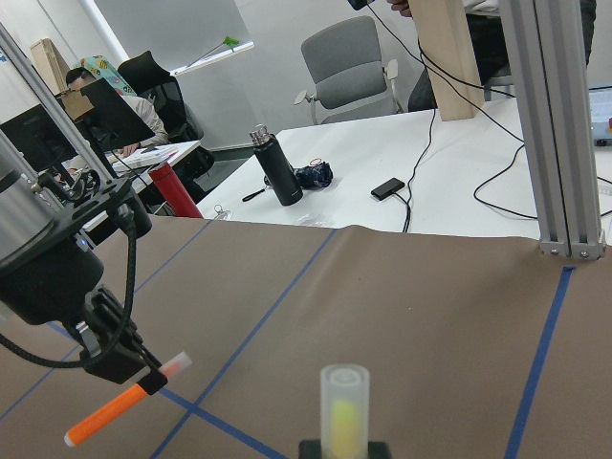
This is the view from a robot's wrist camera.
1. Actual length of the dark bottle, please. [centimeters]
23.0 centimeters
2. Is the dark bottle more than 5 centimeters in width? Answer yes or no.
yes
